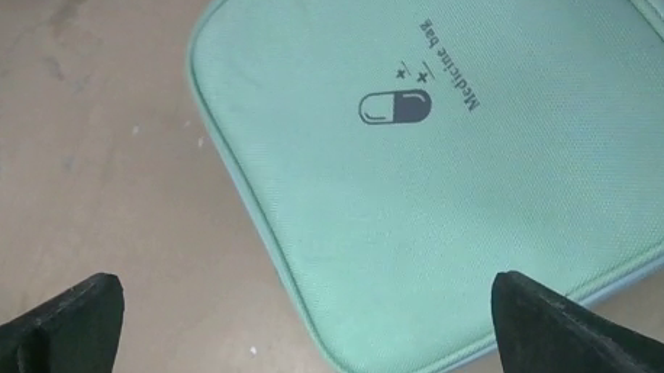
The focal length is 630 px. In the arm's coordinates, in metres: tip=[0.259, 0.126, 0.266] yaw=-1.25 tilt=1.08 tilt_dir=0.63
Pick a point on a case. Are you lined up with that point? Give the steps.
Case: pixel (479, 113)
Spot straight below the gripper: (529, 279)
Gap right in the image ≈ -0.001 m
Gap up in the image ≈ 0.078 m
Image right, in the arm's axes = (cos(yaw), sin(yaw)) = (cos(-1.25), sin(-1.25)) = (0.315, -0.949)
Image up, in the arm's axes = (-sin(yaw), cos(yaw)) = (0.949, 0.315)
Move = gap right * image right + gap up * image up = -0.001 * (0.315, -0.949) + 0.078 * (0.949, 0.315) = (0.074, 0.026) m
New position = tip + move = (0.259, 0.126) + (0.074, 0.026) = (0.333, 0.152) m
Length of the move = sqrt(0.074^2 + 0.026^2) = 0.078 m
Lined up (within 0.02 m)? 0.078 >= 0.02, so no
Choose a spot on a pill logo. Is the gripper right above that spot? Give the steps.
Pill logo: pixel (389, 106)
Spot straight below the gripper: (529, 279)
Gap right in the image ≈ -0.048 m
Gap up in the image ≈ 0.088 m
Image right, in the arm's axes = (cos(yaw), sin(yaw)) = (cos(-1.25), sin(-1.25)) = (0.315, -0.949)
Image up, in the arm's axes = (-sin(yaw), cos(yaw)) = (0.949, 0.315)
Move = gap right * image right + gap up * image up = -0.048 * (0.315, -0.949) + 0.088 * (0.949, 0.315) = (0.068, 0.073) m
New position = tip + move = (0.259, 0.126) + (0.068, 0.073) = (0.327, 0.199) m
Length of the move = sqrt(0.068^2 + 0.073^2) = 0.100 m
Lined up (within 0.02 m)? 0.100 >= 0.02, so no
